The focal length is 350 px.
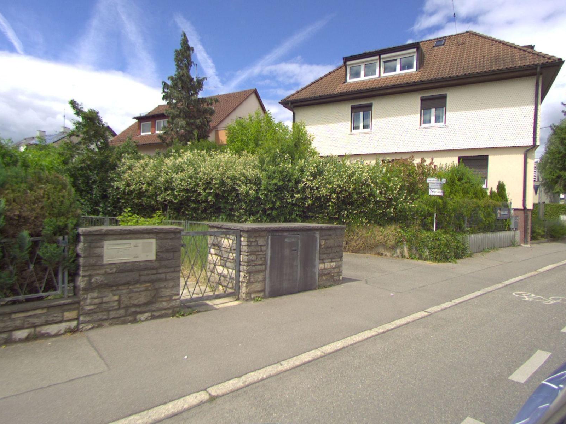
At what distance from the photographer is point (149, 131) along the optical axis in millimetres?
25663

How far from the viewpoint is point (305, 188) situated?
11060mm

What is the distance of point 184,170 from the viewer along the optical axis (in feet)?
39.8

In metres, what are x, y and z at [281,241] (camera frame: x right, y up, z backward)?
(-0.03, -0.48, -5.90)

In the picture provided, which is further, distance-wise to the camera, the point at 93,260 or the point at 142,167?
the point at 142,167

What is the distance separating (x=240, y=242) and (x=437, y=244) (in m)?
6.58

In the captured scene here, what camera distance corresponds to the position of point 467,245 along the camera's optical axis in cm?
1084

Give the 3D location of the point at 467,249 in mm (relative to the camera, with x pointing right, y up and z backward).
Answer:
(5578, -1104, -10821)

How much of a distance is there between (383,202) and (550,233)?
452 inches

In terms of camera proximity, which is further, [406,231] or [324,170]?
[324,170]

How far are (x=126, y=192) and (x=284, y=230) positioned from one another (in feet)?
30.5

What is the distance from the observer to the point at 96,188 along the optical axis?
13.5 metres

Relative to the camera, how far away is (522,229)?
1505cm

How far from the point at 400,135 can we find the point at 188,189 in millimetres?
10697

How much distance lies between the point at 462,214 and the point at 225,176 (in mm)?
7574

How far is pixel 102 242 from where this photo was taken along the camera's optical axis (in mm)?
4314

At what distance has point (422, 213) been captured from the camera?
402 inches

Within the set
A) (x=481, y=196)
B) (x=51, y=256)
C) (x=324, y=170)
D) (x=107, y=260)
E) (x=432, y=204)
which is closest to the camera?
(x=51, y=256)

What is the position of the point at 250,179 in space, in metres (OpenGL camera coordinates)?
(-1.08, 1.04, -11.59)

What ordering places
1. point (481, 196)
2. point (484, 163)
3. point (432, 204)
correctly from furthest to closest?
point (484, 163) → point (481, 196) → point (432, 204)

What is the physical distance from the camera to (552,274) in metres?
8.60

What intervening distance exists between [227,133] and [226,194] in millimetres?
5516

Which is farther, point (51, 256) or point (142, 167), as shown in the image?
point (142, 167)
